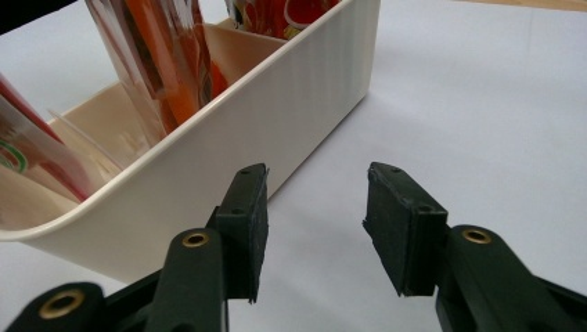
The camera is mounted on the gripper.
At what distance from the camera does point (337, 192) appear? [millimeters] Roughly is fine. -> 189
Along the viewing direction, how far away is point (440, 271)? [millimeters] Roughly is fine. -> 70
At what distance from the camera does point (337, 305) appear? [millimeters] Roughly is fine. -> 147
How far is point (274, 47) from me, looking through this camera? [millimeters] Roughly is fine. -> 205
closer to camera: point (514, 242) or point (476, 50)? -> point (514, 242)
